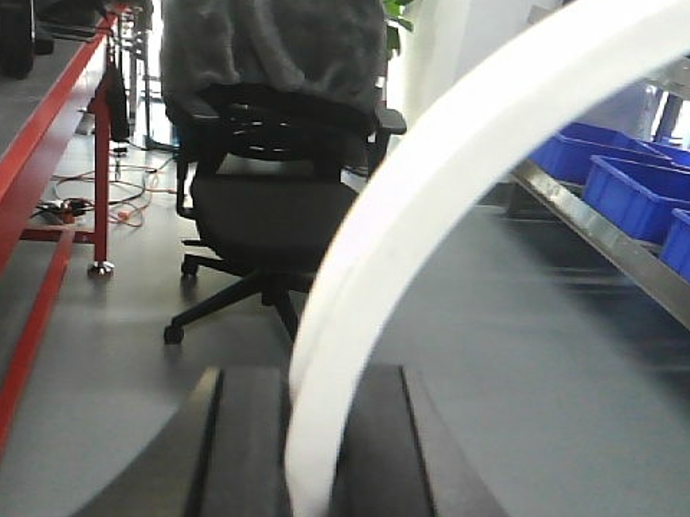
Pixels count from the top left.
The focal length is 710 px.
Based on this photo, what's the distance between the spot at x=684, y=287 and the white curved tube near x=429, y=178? Just about 1.97 m.
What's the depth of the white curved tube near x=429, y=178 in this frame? Roughly 0.08 m.
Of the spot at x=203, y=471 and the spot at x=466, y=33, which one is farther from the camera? Farther: the spot at x=466, y=33
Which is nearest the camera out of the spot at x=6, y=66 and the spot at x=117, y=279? The spot at x=6, y=66 is closer to the camera.
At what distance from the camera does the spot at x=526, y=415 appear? 1.87 m from the camera.
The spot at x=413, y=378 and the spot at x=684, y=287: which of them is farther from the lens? The spot at x=684, y=287, it's more distant.
